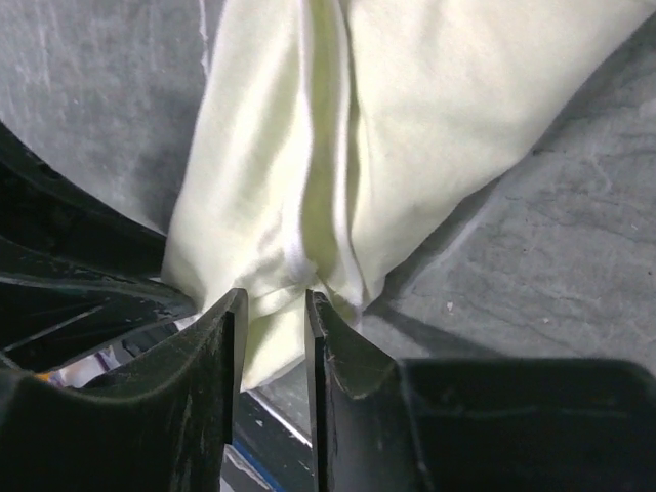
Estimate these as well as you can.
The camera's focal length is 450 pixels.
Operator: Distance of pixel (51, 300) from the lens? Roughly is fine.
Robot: about 18 centimeters
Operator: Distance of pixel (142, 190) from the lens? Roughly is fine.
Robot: about 24 centimeters
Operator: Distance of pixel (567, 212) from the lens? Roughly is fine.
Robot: about 10 centimeters
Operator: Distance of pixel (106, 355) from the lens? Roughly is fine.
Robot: about 44 centimeters
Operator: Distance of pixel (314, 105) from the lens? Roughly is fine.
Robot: about 12 centimeters
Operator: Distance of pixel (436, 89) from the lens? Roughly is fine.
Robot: about 9 centimeters
